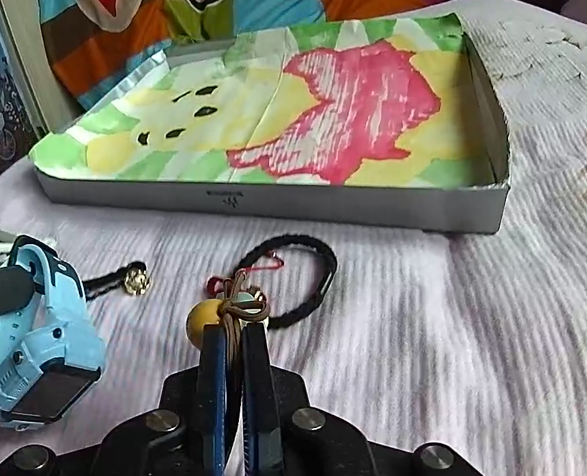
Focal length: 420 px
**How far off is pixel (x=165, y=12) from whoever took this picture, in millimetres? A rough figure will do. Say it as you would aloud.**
one thousand one hundred fourteen millimetres

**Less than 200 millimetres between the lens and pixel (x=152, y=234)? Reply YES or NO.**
NO

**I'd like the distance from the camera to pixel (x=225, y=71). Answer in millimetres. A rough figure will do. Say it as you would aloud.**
four hundred twenty-six millimetres

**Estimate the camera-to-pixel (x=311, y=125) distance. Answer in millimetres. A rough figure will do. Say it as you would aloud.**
three hundred twenty-nine millimetres

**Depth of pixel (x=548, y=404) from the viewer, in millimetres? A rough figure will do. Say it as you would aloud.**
one hundred thirty millimetres

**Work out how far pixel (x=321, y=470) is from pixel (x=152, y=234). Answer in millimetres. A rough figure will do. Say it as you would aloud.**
two hundred twenty-three millimetres

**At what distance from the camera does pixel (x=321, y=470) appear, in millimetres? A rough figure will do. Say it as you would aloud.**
sixty-four millimetres

